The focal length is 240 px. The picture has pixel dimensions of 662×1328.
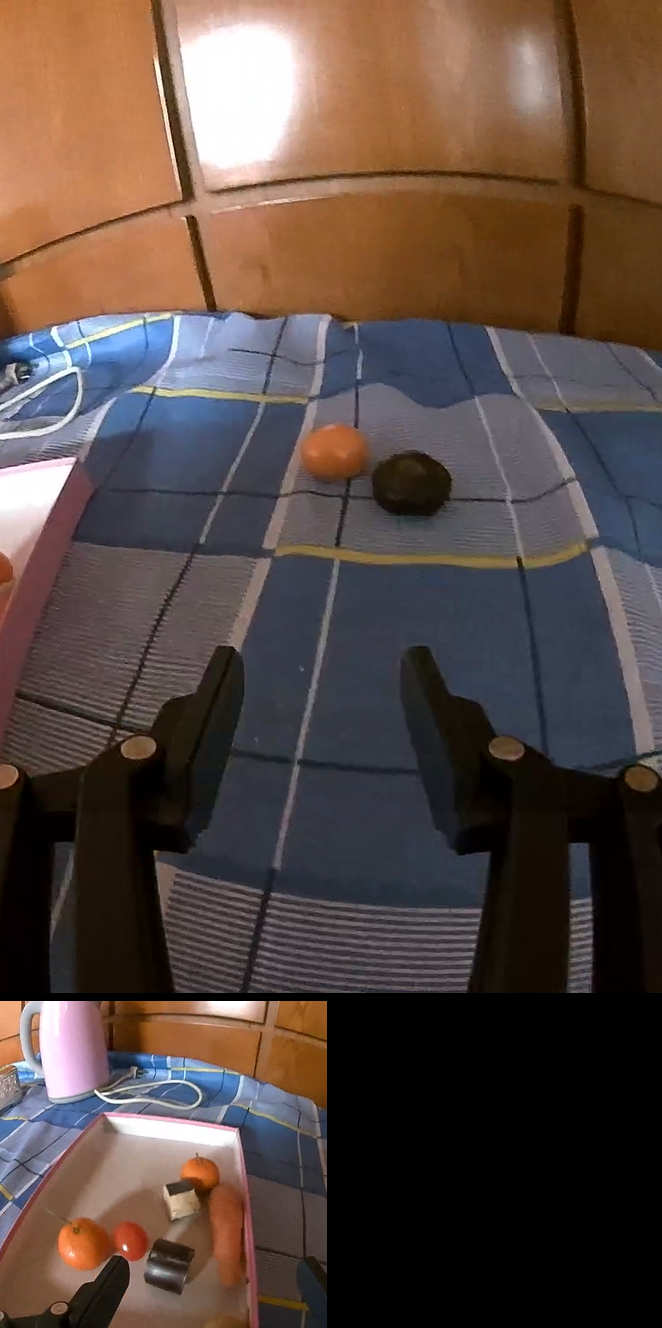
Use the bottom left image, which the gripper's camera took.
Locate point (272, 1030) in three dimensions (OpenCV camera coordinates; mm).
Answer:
(218, -300, 431)

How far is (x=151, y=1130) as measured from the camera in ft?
1.052

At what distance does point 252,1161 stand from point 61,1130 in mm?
287

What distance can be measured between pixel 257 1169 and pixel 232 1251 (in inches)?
5.83

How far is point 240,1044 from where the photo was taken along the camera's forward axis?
0.470 metres

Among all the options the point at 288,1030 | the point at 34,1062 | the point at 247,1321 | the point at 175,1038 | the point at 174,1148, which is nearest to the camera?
the point at 247,1321

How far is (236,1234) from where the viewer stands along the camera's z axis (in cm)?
17.1

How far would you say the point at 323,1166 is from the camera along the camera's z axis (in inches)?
11.45

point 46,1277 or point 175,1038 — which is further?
point 175,1038

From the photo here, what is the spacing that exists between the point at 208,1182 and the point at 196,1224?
0.041 m

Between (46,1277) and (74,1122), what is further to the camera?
(74,1122)

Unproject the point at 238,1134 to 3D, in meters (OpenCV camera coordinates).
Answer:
(0.089, -0.038, 0.284)

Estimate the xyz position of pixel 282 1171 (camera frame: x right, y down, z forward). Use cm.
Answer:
(14.9, 0.7, 27.9)

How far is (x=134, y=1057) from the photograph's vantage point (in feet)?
1.808

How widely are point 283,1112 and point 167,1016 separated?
1.140ft

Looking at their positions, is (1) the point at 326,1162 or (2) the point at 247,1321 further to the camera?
(1) the point at 326,1162

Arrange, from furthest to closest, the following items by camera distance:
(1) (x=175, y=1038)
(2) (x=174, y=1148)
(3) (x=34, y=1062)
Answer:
(1) (x=175, y=1038)
(3) (x=34, y=1062)
(2) (x=174, y=1148)

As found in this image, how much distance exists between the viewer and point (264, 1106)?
386 mm

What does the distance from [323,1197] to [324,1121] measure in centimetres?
20.6

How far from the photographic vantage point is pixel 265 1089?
460 millimetres

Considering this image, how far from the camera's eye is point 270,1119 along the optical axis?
0.373 meters

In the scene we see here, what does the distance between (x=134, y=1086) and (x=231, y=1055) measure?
0.224 m

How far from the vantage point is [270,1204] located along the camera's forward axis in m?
0.231
